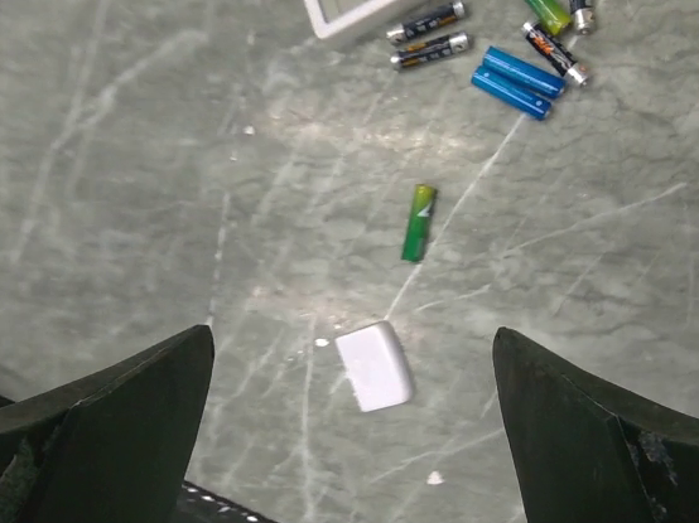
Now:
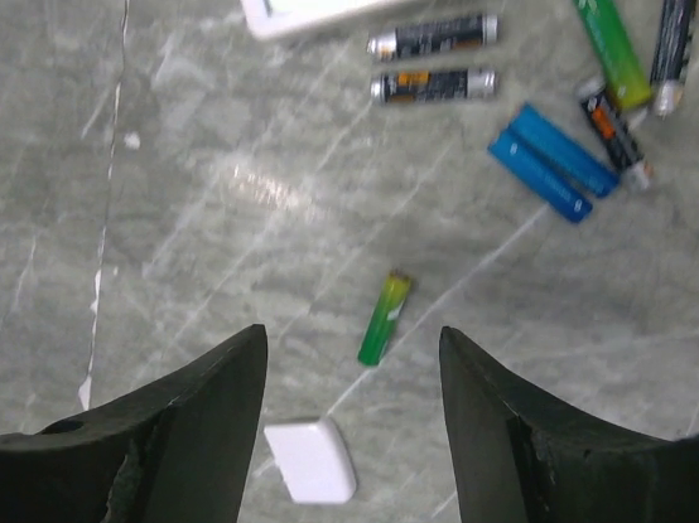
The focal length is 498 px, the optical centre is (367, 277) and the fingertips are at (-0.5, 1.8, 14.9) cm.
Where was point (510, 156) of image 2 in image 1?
[485, 81]
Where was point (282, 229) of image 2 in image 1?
[343, 171]
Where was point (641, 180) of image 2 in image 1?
[577, 76]
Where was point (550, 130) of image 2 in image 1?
[509, 58]
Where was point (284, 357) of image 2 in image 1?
[349, 273]
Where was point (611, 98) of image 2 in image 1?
[544, 28]
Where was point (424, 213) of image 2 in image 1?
[437, 139]
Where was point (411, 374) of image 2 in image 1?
[446, 271]
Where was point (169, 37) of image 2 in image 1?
[272, 62]
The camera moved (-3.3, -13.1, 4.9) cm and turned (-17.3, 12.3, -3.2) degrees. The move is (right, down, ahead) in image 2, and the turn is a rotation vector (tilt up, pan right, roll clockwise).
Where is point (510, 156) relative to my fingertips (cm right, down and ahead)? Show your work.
In image 1: (485, 81)
Lens distortion: small
Without the rotation = (485, 81) rotated by (17.3, -12.3, 3.2) degrees = (404, -107)
Shift in y = -107 - 156 = -263 px
Pixels from centre = -107 - 277 = -384 px
Depth = (focal length * move down - pixels from centre * move ahead) / shift = (498 * (-13.1) - (-384) * 4.9) / (-263) = (-6523.8 - (-1881.6)) / (-263) = -4642.2 / (-263) = 17.7 cm
Right of the camera = (x - centre x) * depth / focal length = (510 - 367) * 17.7 / 498 = 5.1 cm
Down from the camera = (y - centre y) * depth / focal length = (156 - 277) * 17.7 / 498 = -4.3 cm
From the fingertips = (right, down, depth) - fingertips = (5.1, -4.3, 17.7) - (-0.5, 1.8, 14.9) = (5.6, -6.1, 2.8) cm
Would closing now pinch that exact spot? no
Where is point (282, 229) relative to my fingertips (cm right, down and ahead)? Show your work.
In image 1: (343, 171)
Lens distortion: small
Without the rotation = (343, 171) rotated by (17.3, -12.3, 3.2) degrees = (234, -15)
Shift in y = -15 - 229 = -244 px
Pixels from centre = -15 - 277 = -292 px
Depth = (focal length * move down - pixels from centre * move ahead) / shift = (498 * (-13.1) - (-292) * 4.9) / (-244) = (-6523.8 - (-1430.8)) / (-244) = -5093 / (-244) = 20.9 cm
Right of the camera = (x - centre x) * depth / focal length = (282 - 367) * 20.9 / 498 = -3.6 cm
Down from the camera = (y - centre y) * depth / focal length = (229 - 277) * 20.9 / 498 = -2.0 cm
From the fingertips = (right, down, depth) - fingertips = (-3.6, -2.0, 20.9) - (-0.5, 1.8, 14.9) = (-3.1, -3.8, 6.0) cm
Would closing now pinch that exact spot? no
